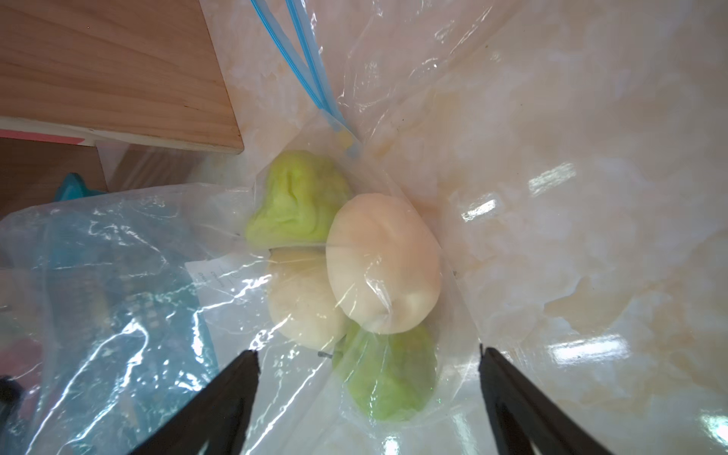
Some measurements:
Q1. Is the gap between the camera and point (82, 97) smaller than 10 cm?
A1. No

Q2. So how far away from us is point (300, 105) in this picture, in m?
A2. 0.246 m

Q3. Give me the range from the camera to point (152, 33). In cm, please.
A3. 23.8 cm

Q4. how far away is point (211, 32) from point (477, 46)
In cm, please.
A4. 30.2 cm

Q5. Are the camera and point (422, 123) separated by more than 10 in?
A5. No

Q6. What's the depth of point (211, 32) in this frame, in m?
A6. 0.298 m

